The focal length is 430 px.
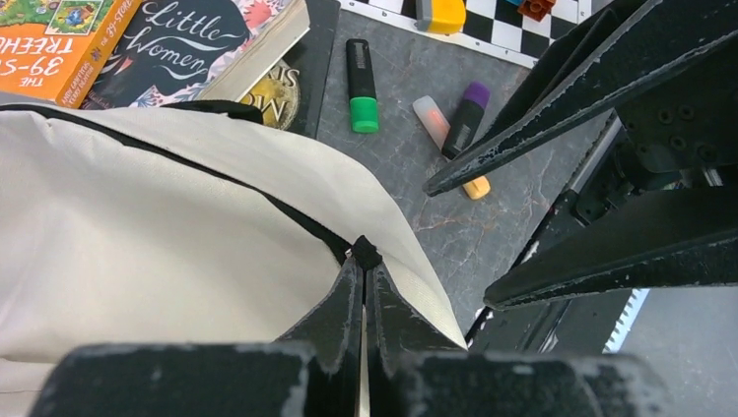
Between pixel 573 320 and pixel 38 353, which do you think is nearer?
pixel 38 353

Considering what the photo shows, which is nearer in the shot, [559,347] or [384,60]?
[559,347]

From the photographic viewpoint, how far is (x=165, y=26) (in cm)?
36.6

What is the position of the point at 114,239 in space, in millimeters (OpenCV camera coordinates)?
(-156, 19, 260)

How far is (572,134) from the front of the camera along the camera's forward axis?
481 mm

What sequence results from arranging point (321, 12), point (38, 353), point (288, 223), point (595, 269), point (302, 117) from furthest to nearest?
point (321, 12)
point (302, 117)
point (38, 353)
point (288, 223)
point (595, 269)

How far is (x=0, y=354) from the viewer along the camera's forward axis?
27.3 centimetres

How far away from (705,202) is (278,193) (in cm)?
17.4

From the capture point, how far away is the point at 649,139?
0.487 feet

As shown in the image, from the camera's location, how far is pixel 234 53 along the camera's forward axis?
0.342 meters

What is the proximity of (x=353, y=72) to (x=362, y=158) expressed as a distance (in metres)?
0.090

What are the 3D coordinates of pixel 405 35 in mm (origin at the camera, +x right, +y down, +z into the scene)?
(40, -191, 473)

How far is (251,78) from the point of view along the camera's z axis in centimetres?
37.3

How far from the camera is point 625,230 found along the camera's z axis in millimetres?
128

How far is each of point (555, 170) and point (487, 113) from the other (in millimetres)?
97

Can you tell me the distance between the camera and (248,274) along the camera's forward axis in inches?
9.51

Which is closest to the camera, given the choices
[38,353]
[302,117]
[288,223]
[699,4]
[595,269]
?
[699,4]

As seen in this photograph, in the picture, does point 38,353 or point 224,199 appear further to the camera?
point 38,353

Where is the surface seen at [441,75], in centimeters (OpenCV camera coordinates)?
(8.0, -14.6, 46.7)

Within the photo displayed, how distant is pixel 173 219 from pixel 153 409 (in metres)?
0.227

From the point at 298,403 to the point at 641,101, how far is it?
0.515 ft

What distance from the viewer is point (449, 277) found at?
0.401 metres

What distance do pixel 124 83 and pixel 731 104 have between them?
383mm
